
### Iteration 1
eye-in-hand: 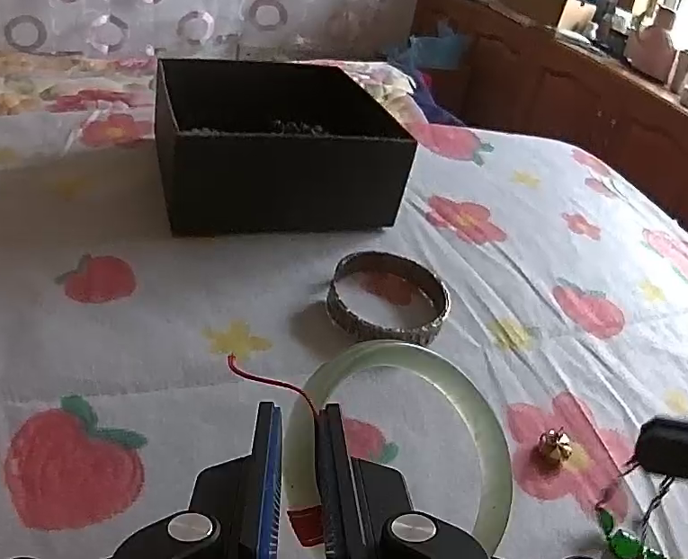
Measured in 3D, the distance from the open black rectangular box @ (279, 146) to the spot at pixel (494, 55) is 6.0 ft.
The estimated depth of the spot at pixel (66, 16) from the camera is 5.5 ft.
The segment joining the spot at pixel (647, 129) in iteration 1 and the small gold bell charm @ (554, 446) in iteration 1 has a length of 4.7 ft.
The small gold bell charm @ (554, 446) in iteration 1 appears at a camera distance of 0.7 ft.

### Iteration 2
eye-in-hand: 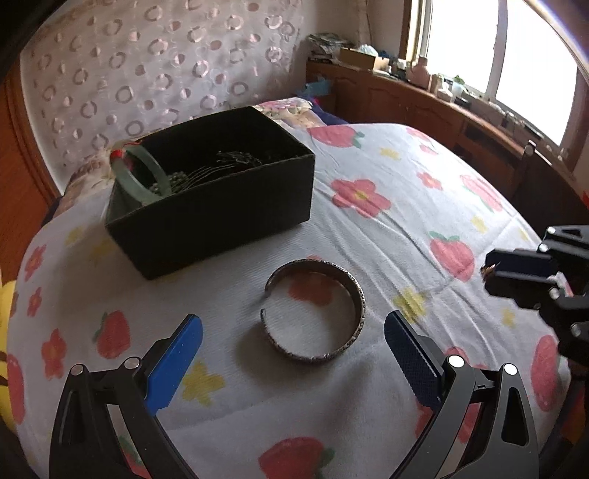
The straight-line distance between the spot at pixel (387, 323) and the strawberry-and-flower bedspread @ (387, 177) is 0.6 ft.
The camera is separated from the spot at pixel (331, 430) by 0.3 ft.
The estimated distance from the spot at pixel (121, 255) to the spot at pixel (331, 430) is 0.6 ft.
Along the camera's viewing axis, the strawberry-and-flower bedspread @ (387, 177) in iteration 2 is 0.7 ft out.
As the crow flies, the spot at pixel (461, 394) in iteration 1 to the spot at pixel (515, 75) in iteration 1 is 6.1 ft.
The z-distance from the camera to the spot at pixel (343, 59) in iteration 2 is 4.1 ft.
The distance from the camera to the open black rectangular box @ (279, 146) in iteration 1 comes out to 0.8 ft.
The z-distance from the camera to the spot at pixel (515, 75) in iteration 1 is 5.8 ft.
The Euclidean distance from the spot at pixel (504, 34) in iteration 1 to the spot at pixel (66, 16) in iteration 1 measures 5.2 ft.
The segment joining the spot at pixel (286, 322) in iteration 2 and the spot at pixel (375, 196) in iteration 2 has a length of 0.5 ft.
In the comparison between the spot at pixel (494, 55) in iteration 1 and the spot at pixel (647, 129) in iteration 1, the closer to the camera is the spot at pixel (647, 129) in iteration 1.
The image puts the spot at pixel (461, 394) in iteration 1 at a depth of 0.5 ft.
